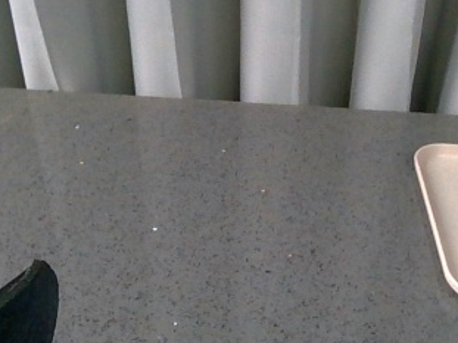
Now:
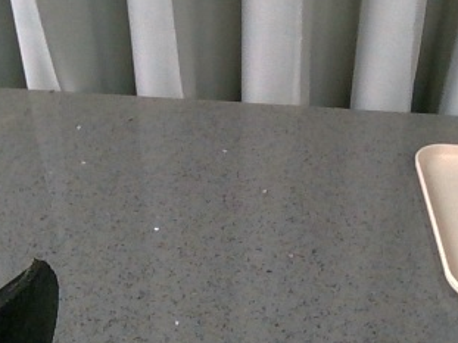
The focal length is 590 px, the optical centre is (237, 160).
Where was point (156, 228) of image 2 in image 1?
[155, 228]
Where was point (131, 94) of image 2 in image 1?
[130, 94]
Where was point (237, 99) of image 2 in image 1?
[236, 98]
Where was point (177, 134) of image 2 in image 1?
[176, 134]
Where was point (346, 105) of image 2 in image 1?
[345, 104]
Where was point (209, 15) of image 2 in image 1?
[208, 15]
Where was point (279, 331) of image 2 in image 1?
[277, 332]
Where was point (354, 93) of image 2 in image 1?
[353, 92]
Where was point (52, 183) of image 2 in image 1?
[50, 183]
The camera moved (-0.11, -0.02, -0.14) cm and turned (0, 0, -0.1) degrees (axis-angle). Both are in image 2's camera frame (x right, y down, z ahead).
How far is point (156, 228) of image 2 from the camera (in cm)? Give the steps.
Match in image 1: (155, 228)
Lens distortion: small
With the camera's turn undone = (155, 228) rotated by (0, 0, 0.1) degrees = (155, 228)
Disparity in x = 155 - 156 = -1 px, too small to triangulate
Depth by eye ≈ 48.9 cm
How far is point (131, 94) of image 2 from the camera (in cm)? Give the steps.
Match in image 1: (130, 94)
Lens distortion: small
With the camera's turn undone = (130, 94) rotated by (0, 0, 0.1) degrees = (130, 94)
Disparity in x = 130 - 131 = -1 px, too small to triangulate
Depth by eye ≈ 74.4 cm
